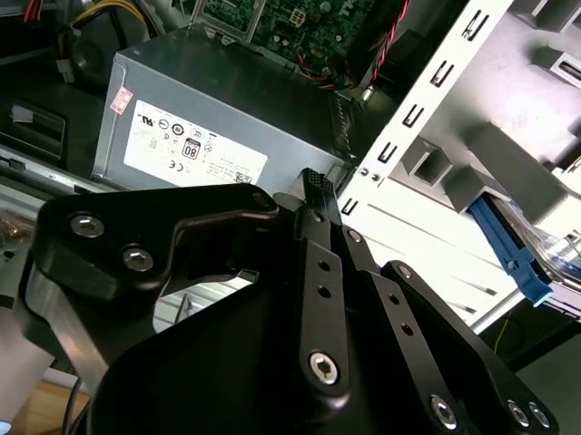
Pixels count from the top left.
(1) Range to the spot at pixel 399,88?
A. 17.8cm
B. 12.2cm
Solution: A
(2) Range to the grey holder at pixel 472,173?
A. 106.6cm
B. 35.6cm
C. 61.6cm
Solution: B
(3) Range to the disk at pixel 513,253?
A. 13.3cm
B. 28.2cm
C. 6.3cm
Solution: B
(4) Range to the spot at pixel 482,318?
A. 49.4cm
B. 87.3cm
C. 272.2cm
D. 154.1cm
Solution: A
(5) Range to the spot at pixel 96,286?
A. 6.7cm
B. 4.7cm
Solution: A
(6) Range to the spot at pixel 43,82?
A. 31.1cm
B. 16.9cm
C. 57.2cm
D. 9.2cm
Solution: A
